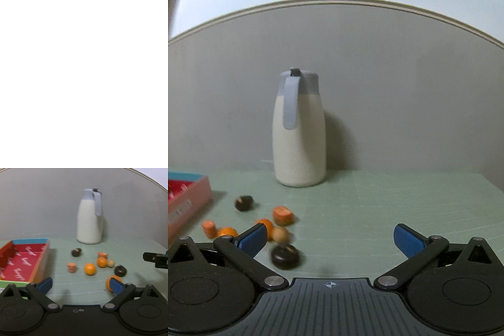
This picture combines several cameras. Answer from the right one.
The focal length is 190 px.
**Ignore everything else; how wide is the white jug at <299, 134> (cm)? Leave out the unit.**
12.3

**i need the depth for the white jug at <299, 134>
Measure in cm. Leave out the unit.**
39.7

